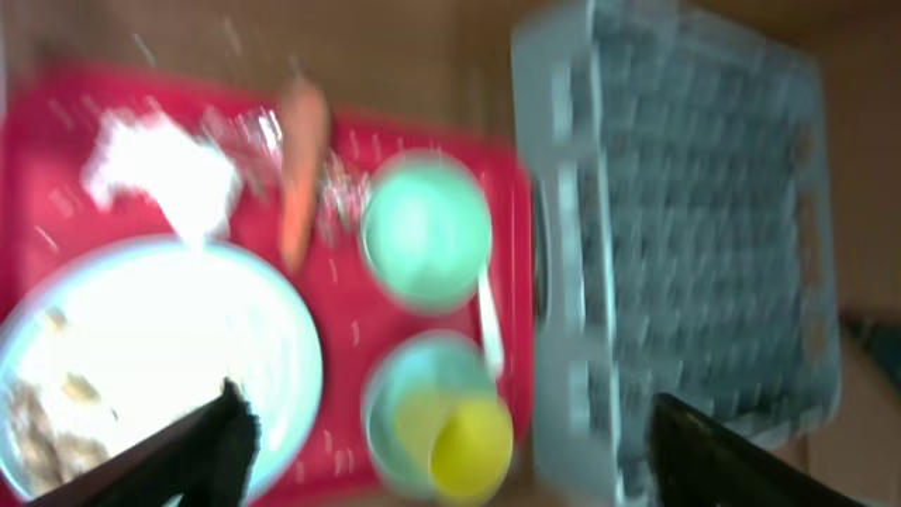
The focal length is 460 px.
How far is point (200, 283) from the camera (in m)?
0.32
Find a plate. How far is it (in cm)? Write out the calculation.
Position in the image: (164, 304)
Endpoints: (126, 443), (217, 244)
Span in the image = √((217 - 126)² + (443 - 244)²) = 219 px
True span ≈ 13.8 cm
Distance from the camera = focal length × true span / span in the image = 460 × 13.8 / 219 = 29.0 cm
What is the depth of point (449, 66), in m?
0.44
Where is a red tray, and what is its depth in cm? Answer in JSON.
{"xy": [54, 227], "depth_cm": 28.0}
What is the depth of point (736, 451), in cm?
6.7
